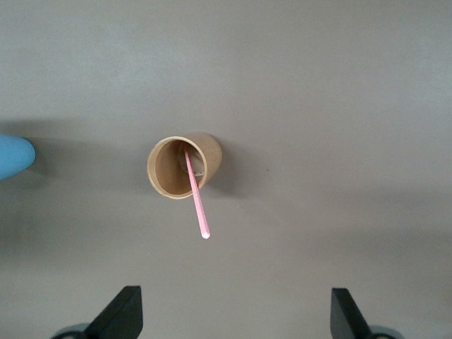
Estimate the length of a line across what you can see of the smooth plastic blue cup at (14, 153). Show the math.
True size ≈ 6.2 cm
Edges: (14, 136), (14, 174)
Size in the image = 174 - 136 = 38 px
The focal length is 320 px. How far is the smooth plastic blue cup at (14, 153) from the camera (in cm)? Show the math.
Distance from the camera = focal length * true size / size in the image = 320 * 6.2 / 38 = 52.2 cm
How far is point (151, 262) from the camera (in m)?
0.581
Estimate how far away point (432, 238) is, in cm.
55.2
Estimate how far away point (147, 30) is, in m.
0.502
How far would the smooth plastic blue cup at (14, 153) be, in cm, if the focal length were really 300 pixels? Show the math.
Distance from the camera = focal length * true size / size in the image = 300 * 6.2 / 38 = 48.9 cm
